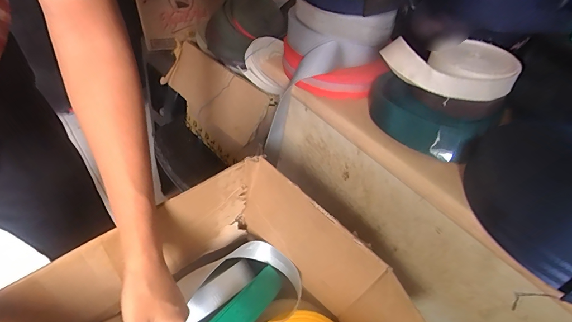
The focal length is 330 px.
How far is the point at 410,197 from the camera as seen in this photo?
40.2cm

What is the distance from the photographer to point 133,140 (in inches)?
13.37

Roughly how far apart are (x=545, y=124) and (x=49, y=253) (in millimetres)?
726

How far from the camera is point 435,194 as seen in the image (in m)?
0.350

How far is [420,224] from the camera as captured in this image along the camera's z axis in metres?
0.410

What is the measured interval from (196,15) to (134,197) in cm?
89.3

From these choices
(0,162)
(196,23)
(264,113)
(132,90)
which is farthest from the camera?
(196,23)

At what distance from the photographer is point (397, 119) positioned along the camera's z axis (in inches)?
15.09

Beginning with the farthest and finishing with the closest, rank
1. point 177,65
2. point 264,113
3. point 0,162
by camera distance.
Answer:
1. point 177,65
2. point 264,113
3. point 0,162

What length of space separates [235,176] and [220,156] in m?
0.522

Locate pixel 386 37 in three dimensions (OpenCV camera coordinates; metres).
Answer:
(0.132, -0.162, 0.437)

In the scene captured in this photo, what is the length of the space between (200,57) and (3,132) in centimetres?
52.9

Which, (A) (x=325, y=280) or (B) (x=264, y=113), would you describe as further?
(B) (x=264, y=113)

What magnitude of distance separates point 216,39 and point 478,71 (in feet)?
2.096

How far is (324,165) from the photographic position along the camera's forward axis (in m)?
0.537

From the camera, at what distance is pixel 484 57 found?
34.6 centimetres

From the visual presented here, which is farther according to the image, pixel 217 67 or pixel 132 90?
pixel 217 67

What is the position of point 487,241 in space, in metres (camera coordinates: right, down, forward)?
(0.190, 0.076, 0.313)

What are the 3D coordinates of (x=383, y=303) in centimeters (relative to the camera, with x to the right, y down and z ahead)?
(12.0, 17.6, 41.2)

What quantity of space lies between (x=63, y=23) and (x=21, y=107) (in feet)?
0.684

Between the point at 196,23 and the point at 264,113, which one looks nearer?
the point at 264,113

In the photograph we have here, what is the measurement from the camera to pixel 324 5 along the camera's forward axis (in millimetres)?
422

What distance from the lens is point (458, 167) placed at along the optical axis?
369 millimetres
